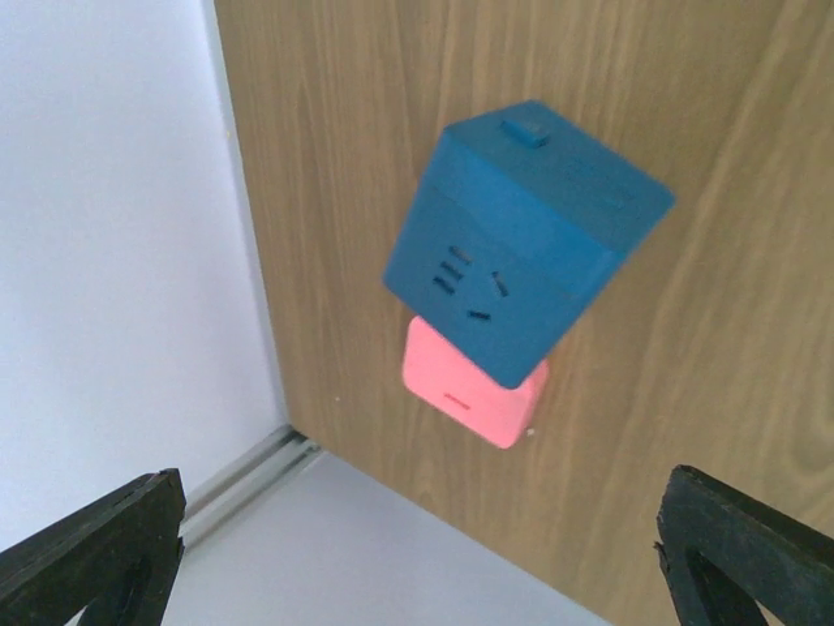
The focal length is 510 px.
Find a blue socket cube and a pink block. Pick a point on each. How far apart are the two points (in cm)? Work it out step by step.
Blue socket cube: at (528, 211), depth ≈ 12.8 cm
Pink block: at (438, 374), depth ≈ 24.1 cm
Gap in the image plane ≈ 5.6 cm
Depth gap = 24.1 - 12.8 = 11.3 cm
Straight-line distance = √(gap in the image plane² + depth gap²) = √(5.6² + 11.3²) = 12.6 cm
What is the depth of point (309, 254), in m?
0.289
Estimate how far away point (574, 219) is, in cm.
12.4
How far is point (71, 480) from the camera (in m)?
0.302
